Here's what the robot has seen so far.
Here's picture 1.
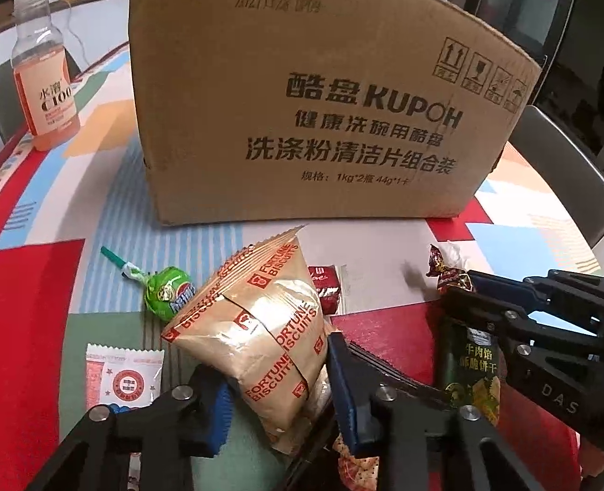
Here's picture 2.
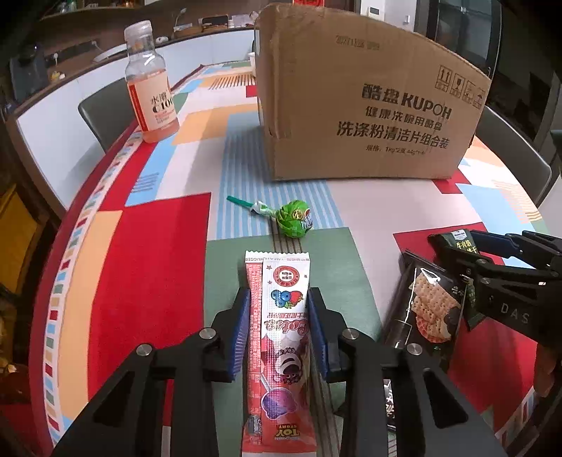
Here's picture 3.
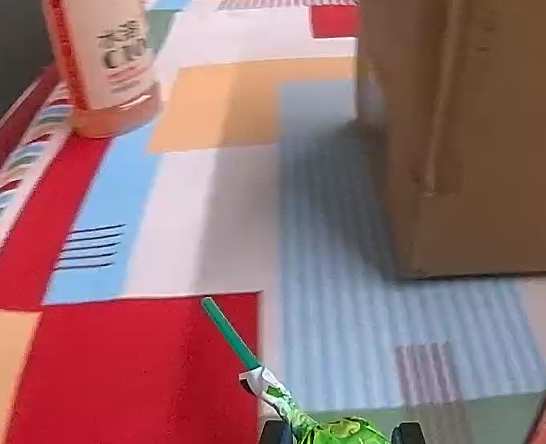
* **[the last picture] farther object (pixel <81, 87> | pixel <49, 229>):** Pixel <81, 87>.
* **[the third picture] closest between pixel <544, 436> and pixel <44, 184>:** Pixel <544, 436>.
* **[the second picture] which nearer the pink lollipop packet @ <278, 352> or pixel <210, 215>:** The pink lollipop packet @ <278, 352>.
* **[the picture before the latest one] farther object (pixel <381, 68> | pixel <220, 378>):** Pixel <381, 68>.
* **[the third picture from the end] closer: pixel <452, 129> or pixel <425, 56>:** Pixel <425, 56>.
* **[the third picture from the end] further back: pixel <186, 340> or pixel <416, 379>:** Pixel <416, 379>.
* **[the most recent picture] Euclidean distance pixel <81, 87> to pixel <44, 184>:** 6.4 centimeters.
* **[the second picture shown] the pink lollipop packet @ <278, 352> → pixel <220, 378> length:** 4.1 centimeters.
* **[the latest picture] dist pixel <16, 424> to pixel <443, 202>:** 17.5 centimeters.
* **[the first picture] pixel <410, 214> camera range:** 20.2 centimeters.
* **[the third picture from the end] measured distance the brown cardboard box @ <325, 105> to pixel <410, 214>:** 11.4 centimeters.
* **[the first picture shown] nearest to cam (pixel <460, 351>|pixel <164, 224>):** Pixel <460, 351>.
